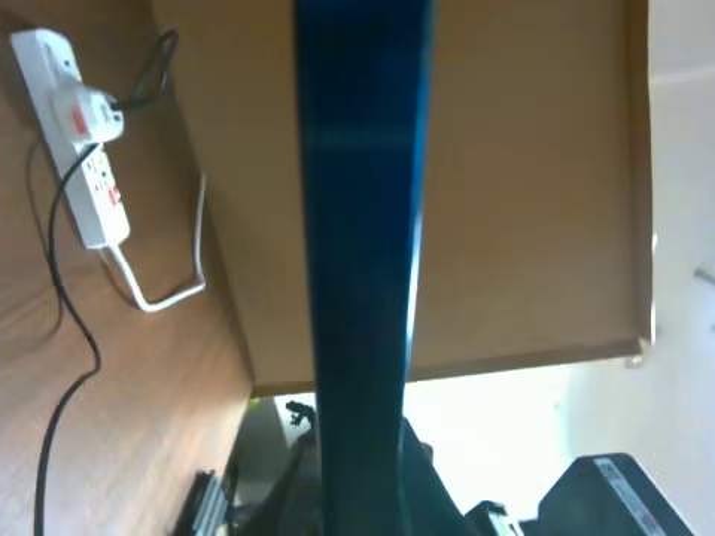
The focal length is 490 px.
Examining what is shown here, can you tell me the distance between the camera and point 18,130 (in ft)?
1.41

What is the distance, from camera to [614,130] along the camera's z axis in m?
0.83

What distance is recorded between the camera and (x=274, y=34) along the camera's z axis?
826 millimetres

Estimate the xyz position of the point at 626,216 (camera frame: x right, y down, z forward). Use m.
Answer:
(0.491, -0.094, 0.864)

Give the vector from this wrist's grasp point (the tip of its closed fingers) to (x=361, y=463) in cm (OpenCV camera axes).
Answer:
(-0.1, -0.9, -3.3)

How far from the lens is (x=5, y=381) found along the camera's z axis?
0.36m

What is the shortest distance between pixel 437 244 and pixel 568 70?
368 mm

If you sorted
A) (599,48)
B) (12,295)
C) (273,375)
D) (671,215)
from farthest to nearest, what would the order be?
(671,215) → (273,375) → (599,48) → (12,295)

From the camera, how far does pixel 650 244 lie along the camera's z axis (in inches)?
33.82

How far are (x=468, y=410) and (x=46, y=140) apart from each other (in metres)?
2.58

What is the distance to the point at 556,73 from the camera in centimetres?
80.3

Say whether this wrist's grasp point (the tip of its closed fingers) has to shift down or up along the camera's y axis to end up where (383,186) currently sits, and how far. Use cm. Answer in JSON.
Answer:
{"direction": "up", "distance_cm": 4.2}

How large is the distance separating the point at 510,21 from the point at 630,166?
1.081ft

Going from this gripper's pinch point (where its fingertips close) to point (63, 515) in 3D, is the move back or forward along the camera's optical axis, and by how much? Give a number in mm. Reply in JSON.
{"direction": "forward", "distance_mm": 304}

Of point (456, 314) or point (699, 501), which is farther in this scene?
point (699, 501)

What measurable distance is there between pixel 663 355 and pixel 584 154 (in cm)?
228.0

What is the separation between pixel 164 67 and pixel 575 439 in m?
2.83

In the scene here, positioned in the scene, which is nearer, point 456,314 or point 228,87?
point 228,87

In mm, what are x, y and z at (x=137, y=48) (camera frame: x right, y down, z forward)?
(-321, -321, 712)

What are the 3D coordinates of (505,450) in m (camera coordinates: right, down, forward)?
(0.857, 1.052, 2.753)

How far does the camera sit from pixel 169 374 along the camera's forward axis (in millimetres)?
631

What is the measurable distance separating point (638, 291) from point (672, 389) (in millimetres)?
2233

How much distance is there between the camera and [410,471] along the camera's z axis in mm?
71

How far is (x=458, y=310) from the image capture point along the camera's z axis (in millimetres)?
916

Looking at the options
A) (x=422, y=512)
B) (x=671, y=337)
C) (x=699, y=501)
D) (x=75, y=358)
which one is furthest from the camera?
(x=699, y=501)

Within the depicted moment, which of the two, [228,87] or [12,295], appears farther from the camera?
[228,87]

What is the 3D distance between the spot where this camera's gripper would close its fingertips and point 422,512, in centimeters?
3.5
